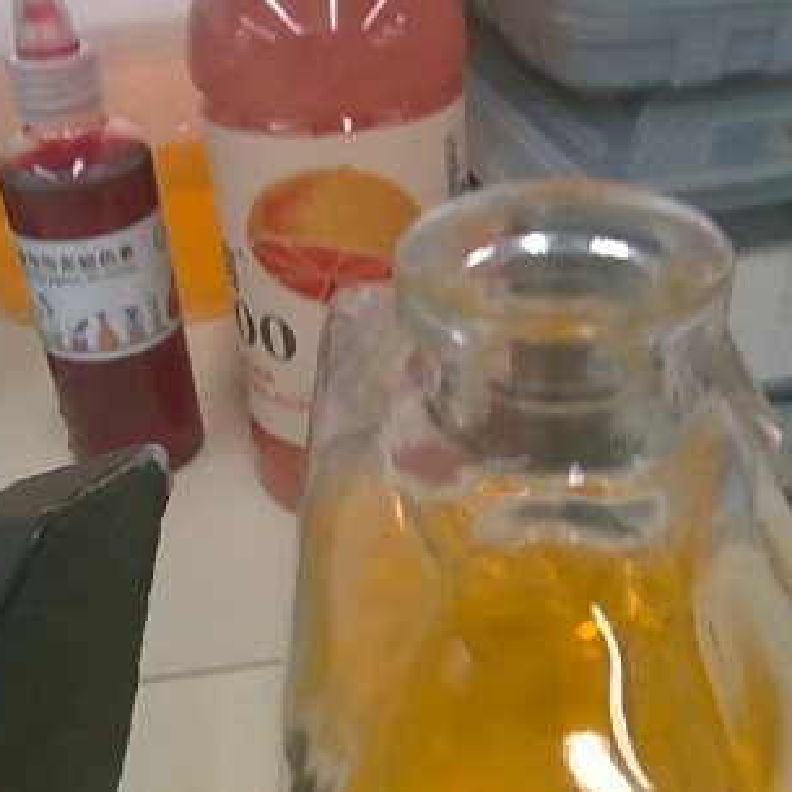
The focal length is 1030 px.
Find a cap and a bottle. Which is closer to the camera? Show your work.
Cap: at (53, 66), depth ≈ 24.1 cm
Bottle: at (325, 14), depth ≈ 21.3 cm
Depths: 21.3 < 24.1
Closer to the camera: bottle
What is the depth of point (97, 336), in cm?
25.9
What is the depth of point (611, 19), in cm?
23.7
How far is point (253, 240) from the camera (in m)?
0.233
